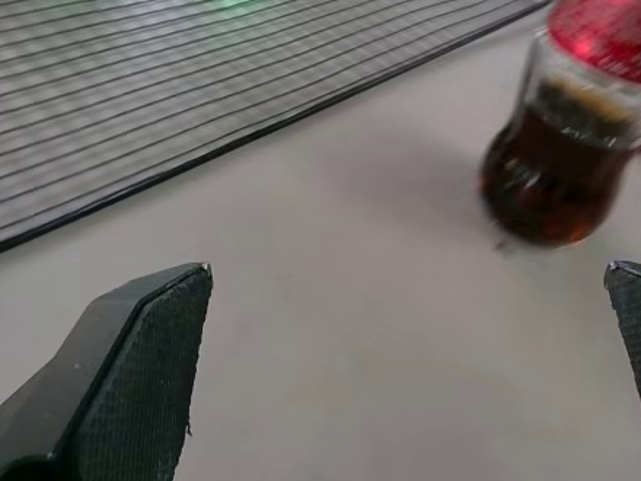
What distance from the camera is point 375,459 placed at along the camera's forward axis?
15.7 cm

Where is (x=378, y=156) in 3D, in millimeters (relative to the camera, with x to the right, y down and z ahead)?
(25, -37, 253)

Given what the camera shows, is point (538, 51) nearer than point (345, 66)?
Yes

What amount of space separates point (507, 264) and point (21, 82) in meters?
0.21

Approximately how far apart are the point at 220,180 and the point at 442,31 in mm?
194

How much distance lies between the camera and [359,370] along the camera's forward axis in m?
0.18

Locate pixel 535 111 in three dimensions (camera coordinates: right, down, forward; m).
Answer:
(0.078, -0.047, 0.207)

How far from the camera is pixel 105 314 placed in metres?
0.08

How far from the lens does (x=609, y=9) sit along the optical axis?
17.2 cm

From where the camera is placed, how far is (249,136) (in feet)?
0.81

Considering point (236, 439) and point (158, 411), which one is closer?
point (158, 411)

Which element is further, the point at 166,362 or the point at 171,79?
the point at 171,79

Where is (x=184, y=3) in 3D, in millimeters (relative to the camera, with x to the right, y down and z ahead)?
(-73, -128, 315)

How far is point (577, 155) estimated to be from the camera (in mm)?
205

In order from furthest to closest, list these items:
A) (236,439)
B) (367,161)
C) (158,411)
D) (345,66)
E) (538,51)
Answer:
1. (345,66)
2. (367,161)
3. (538,51)
4. (236,439)
5. (158,411)

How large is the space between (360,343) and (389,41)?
0.675ft

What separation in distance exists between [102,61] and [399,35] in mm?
164

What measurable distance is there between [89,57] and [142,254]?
0.12 m

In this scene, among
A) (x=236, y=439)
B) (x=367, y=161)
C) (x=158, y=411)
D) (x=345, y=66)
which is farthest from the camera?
(x=345, y=66)

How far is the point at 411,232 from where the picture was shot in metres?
0.22

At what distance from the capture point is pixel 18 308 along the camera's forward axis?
17.3cm

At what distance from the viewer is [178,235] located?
0.667 feet
